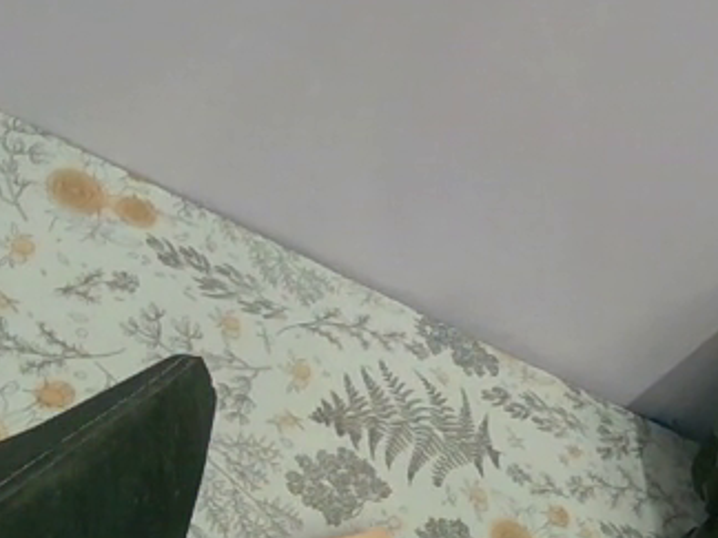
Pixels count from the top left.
Tell me how far into the scene the spot at (x=559, y=277) sits, measured from the camera. Tell me briefly. The spot at (x=559, y=277) sits about 0.741m away.
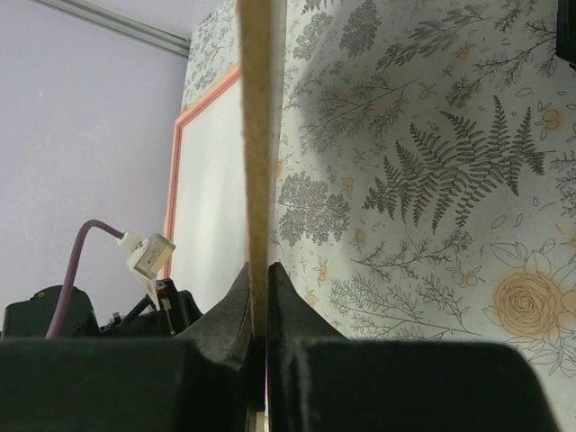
Tell me how far into the scene the spot at (x=285, y=109) sits, measured from the camera. Tell me briefly. The spot at (x=285, y=109) sits about 0.518m away.
